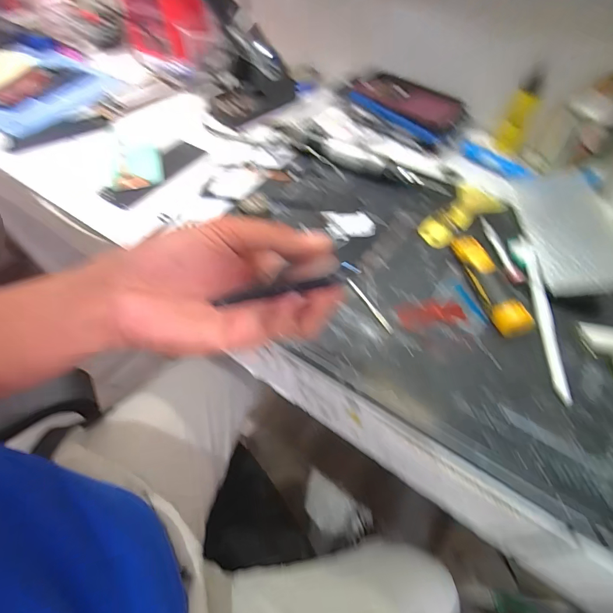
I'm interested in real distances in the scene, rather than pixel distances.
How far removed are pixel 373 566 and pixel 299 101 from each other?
70.0cm

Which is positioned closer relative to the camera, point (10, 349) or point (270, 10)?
point (10, 349)

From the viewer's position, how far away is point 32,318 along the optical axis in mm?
222

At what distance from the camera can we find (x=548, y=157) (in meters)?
0.511

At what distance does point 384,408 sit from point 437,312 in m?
0.124

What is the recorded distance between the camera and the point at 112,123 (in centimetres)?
60.3

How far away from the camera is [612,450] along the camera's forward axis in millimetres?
304

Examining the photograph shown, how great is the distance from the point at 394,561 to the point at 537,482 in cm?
25.6

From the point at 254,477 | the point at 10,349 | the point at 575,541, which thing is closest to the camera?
the point at 10,349

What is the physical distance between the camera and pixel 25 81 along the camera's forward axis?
2.244ft

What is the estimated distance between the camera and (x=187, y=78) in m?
0.669

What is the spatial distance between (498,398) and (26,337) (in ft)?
1.204

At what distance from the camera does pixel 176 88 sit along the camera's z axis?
0.658m

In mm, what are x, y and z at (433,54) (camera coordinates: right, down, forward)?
(200, -395, 579)

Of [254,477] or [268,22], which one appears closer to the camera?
[254,477]

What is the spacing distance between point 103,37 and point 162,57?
166 mm

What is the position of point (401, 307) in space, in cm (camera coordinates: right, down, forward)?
(10.0, 0.2, 39.1)

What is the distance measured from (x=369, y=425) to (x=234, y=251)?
0.730 feet

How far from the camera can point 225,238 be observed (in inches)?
8.27

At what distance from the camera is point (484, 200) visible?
1.585ft

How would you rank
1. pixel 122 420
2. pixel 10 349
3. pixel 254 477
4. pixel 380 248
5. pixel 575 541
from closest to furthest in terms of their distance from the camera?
pixel 10 349 → pixel 575 541 → pixel 380 248 → pixel 122 420 → pixel 254 477

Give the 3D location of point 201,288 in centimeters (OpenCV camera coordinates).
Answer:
(-6.0, -1.1, 21.1)

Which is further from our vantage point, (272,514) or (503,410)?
(272,514)
